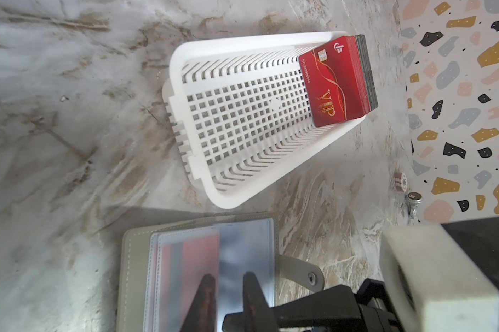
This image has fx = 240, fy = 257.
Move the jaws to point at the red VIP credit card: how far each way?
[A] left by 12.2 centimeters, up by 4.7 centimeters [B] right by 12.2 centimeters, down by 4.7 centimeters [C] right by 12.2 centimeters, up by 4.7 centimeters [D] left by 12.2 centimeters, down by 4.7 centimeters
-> [C]
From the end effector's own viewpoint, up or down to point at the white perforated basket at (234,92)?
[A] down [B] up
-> [B]
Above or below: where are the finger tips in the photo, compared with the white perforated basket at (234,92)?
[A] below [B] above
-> [A]
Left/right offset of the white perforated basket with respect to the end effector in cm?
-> Right by 0.5 centimeters
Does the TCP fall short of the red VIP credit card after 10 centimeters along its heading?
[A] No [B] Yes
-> [B]
